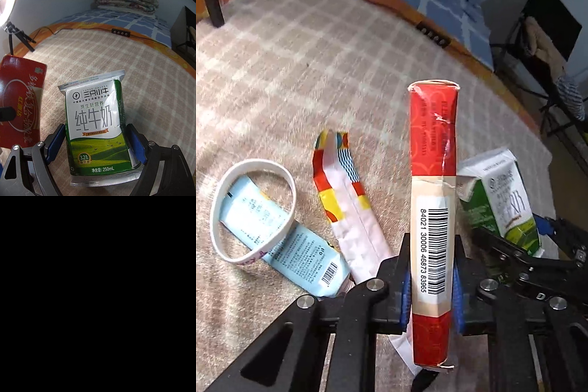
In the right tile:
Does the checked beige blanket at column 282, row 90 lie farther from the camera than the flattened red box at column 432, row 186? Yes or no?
Yes

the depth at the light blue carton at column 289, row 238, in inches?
5.1 inches

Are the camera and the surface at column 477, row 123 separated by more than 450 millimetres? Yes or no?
No

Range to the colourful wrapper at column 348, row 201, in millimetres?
160 millimetres

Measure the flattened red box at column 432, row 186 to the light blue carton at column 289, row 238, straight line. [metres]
0.100 metres

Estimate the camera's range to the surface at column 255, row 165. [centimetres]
13.2 centimetres

